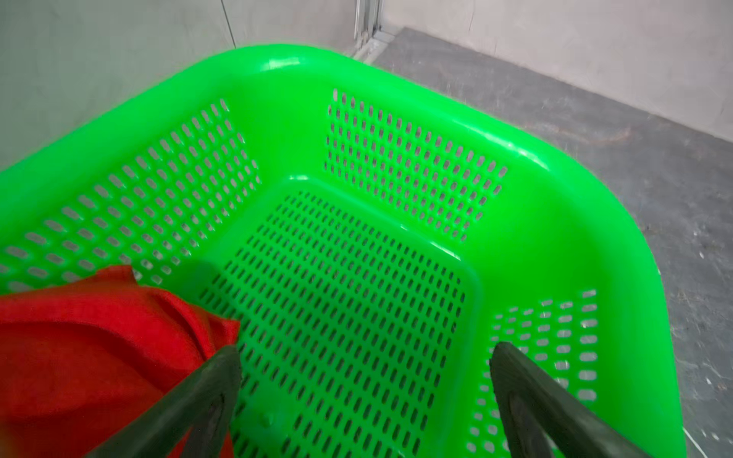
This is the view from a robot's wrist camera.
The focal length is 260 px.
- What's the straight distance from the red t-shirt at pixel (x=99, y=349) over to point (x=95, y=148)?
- about 8.7 cm
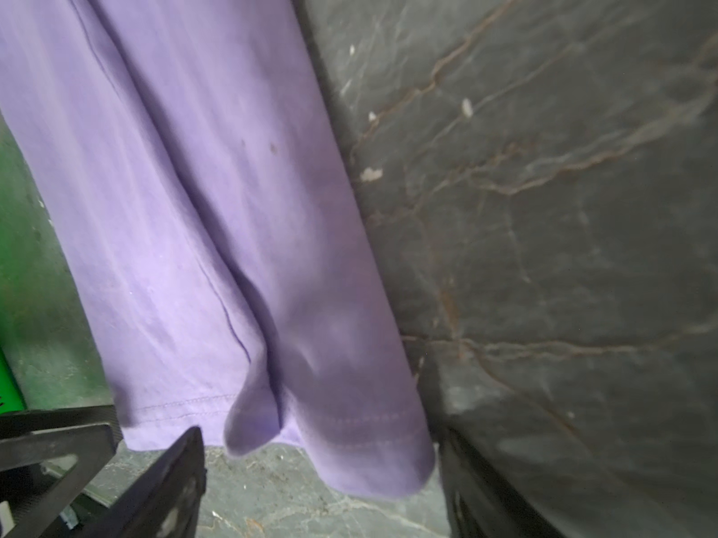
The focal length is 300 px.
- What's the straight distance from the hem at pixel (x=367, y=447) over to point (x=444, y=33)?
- about 10.4 cm
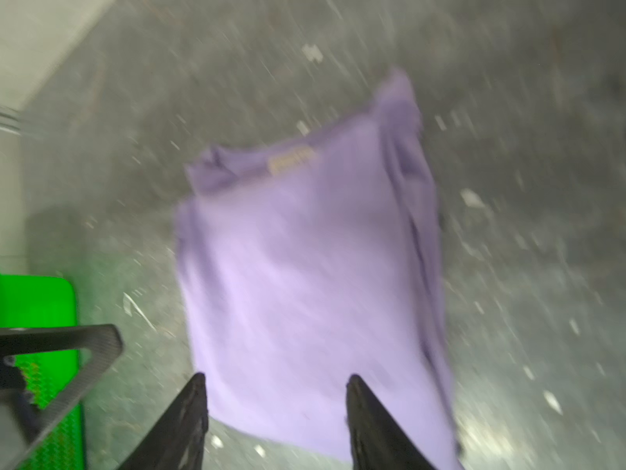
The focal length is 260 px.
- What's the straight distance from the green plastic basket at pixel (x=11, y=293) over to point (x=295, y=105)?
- about 40.5 cm
